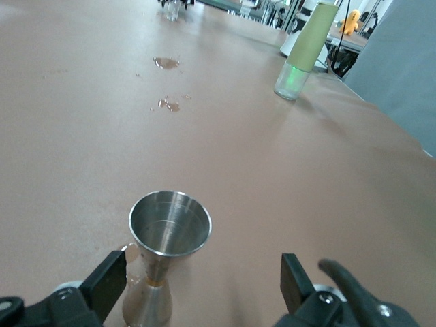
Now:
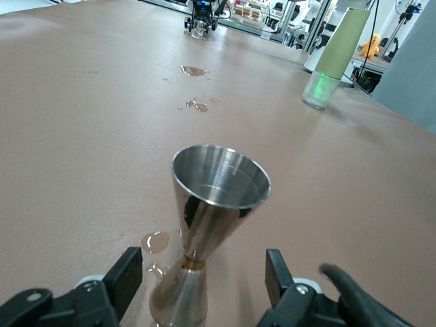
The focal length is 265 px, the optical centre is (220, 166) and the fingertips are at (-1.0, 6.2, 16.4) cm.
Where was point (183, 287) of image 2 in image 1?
[148, 299]
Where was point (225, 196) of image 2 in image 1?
[179, 229]
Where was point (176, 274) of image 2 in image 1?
[142, 289]
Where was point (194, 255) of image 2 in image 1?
[155, 277]
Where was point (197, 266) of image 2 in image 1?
[159, 284]
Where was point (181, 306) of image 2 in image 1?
[148, 312]
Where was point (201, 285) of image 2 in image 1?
[164, 296]
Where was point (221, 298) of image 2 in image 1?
[184, 299]
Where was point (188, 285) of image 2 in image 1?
[152, 297]
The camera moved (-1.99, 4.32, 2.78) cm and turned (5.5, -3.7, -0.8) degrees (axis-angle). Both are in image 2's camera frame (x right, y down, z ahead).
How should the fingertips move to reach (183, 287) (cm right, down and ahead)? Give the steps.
Same point in image 1: (148, 299)
Lens distortion: small
With the camera's turn undone = (148, 299) rotated by (-5.5, 3.7, 0.8) degrees = (161, 329)
Disparity in y = 329 − 287 = 42 px
Pixels from centre = 329 − 166 = 163 px
Depth = (focal length × move down − pixels from centre × move ahead) / disparity = (265 × 4.32 − 163 × 2.78) / 42 = (1144.8 − 453.14) / 42 = 691.66 / 42 = 16.5 cm
Right of the camera = (x − centre x) × depth / focal length = (183 − 220) × 16.5 / 265 = -2.3 cm
Down from the camera = (y − centre y) × depth / focal length = (287 − 166) × 16.5 / 265 = 7.5 cm
From the fingertips = (right, down, depth) − fingertips = (-2.3, 7.5, 16.5) − (-1.0, 6.2, 16.4) = (-1.3, 1.3, 0.1) cm
Between the fingers? maybe
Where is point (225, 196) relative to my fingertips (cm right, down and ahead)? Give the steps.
Same point in image 1: (179, 229)
Lens distortion: small
With the camera's turn undone = (179, 229) rotated by (-5.5, 3.7, 0.8) degrees = (194, 255)
Disparity in y = 255 − 196 = 59 px
Pixels from centre = 255 − 166 = 89 px
Depth = (focal length × move down − pixels from centre × move ahead) / disparity = (265 × 4.32 − 89 × 2.78) / 59 = (1144.8 − 247.42) / 59 = 897.38 / 59 = 15.2 cm
Right of the camera = (x − centre x) × depth / focal length = (225 − 220) × 15.2 / 265 = 0.3 cm
Down from the camera = (y − centre y) × depth / focal length = (196 − 166) × 15.2 / 265 = 1.7 cm
From the fingertips = (right, down, depth) − fingertips = (0.3, 1.7, 15.2) − (-1.0, 6.2, 16.4) = (1.3, -4.5, -1.2) cm
Between the fingers? no
